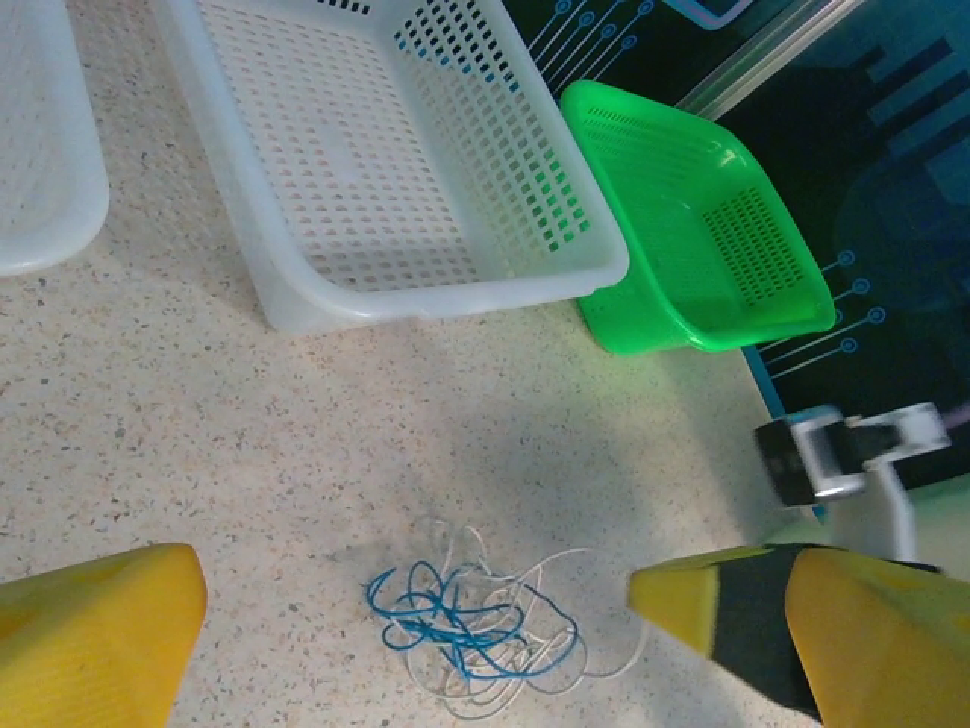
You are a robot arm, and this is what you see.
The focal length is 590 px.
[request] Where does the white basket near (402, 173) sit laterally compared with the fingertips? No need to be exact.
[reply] 7cm left
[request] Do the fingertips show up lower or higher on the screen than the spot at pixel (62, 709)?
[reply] higher
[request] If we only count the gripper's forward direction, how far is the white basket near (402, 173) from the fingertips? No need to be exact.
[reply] 41cm
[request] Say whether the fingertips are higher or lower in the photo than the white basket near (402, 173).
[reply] lower
